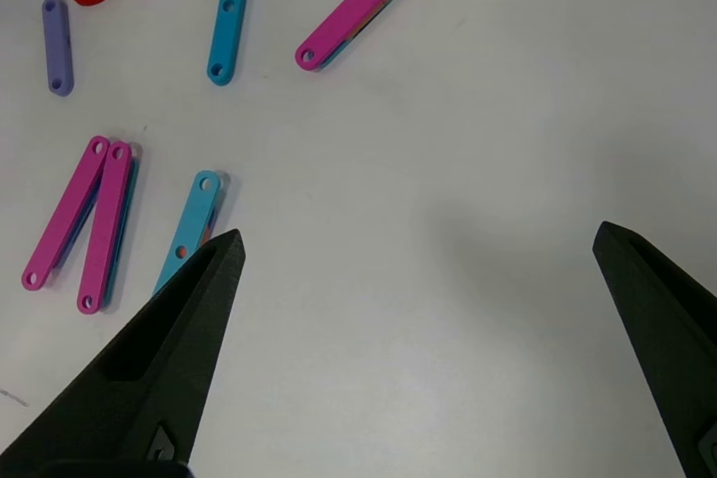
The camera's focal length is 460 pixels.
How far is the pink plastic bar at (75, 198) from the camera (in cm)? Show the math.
Real span: about 13.0 cm
Opposite edges: (29, 290), (106, 138)
Apparent span = sqrt((106 - 29)^2 + (290 - 138)^2) = 170 px
Depth = focal length * real span / apparent span = 460 * 13.0 / 170 = 35.2 cm
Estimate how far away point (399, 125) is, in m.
0.301
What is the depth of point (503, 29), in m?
0.292
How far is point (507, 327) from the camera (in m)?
0.268
